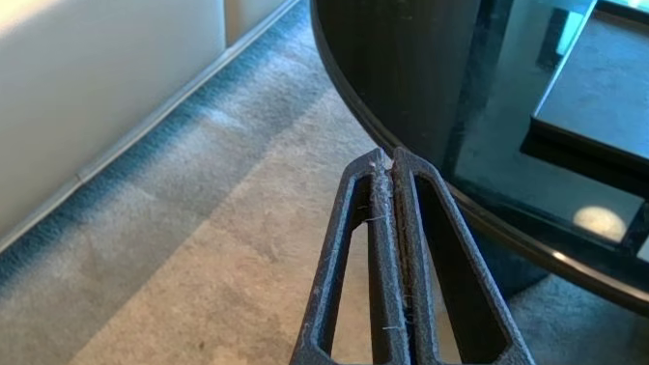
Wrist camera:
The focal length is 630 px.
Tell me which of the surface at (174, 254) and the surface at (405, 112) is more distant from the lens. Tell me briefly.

The surface at (174, 254) is more distant.

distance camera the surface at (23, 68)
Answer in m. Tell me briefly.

0.771 m from the camera.

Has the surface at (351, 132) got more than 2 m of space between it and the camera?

no

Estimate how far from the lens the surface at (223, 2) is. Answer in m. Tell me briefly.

Approximately 1.117 m.

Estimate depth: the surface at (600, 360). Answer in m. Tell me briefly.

It's 0.887 m away.

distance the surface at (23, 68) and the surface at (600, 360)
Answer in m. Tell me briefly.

It's about 0.861 m.

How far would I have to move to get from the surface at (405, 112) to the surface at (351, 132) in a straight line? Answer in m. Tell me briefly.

About 0.661 m, straight-line.

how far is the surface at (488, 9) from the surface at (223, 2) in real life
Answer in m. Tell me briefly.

Estimated: 0.554 m.

